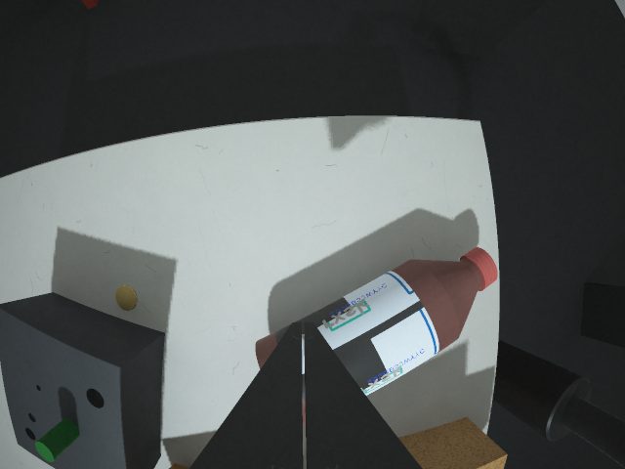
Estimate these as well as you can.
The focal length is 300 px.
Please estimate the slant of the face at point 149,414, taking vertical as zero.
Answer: 0 degrees
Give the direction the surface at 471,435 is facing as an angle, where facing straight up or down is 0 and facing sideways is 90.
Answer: 90 degrees
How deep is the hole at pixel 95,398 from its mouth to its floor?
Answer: 0.9 cm
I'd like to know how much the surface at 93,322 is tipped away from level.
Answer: 90 degrees
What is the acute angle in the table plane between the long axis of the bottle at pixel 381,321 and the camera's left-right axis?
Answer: 27 degrees
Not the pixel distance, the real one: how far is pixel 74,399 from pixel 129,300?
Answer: 9.3 cm
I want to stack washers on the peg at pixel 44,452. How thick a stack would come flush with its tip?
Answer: 3.4 cm
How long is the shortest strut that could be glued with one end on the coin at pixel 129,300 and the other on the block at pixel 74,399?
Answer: 0.9 cm
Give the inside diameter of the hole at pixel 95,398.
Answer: 1.4 cm
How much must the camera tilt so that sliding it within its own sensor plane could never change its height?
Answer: 5 degrees
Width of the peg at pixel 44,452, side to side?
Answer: 1.6 cm
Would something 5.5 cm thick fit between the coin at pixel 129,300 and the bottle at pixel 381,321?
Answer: yes
